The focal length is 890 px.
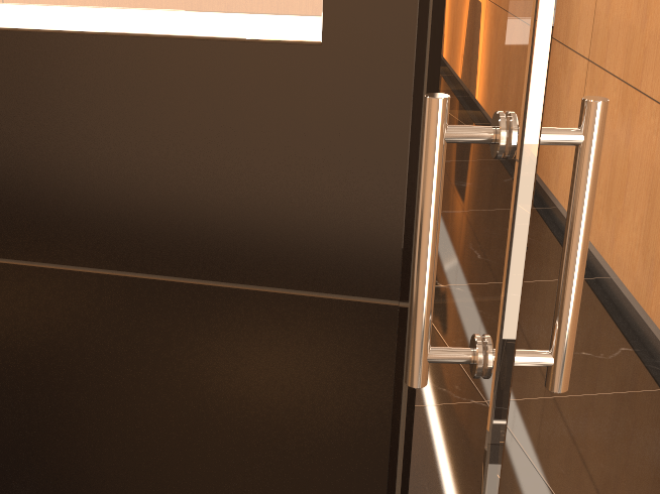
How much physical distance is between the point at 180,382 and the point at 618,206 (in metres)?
2.74

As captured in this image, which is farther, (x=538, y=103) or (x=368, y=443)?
(x=368, y=443)

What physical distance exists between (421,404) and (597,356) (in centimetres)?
239

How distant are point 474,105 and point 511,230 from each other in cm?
24

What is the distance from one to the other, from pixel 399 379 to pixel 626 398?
1.85m

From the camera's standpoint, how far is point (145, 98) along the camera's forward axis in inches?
69.7

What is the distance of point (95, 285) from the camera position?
1951 mm

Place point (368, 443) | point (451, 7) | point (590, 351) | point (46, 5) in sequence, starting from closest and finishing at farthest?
point (451, 7) < point (46, 5) < point (368, 443) < point (590, 351)

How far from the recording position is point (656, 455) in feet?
9.92

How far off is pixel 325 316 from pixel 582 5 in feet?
11.3

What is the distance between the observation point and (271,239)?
6.02 feet

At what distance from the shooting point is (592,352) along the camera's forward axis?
367 centimetres

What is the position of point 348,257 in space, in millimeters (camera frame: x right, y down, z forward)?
(37, 21, 1821)

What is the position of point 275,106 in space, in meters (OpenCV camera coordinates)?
(-0.11, -0.27, 1.73)

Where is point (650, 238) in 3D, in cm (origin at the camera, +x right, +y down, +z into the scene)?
(131, -4, 376)

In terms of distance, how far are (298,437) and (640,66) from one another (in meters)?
2.64

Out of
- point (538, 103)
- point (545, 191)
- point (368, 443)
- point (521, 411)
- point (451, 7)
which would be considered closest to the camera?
point (538, 103)

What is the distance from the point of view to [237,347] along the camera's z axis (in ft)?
6.37

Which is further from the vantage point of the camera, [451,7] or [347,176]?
[347,176]

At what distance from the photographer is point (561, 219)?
515cm

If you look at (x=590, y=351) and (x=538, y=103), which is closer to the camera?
(x=538, y=103)

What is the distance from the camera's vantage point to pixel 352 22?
1649 millimetres

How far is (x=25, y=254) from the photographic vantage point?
1.95m
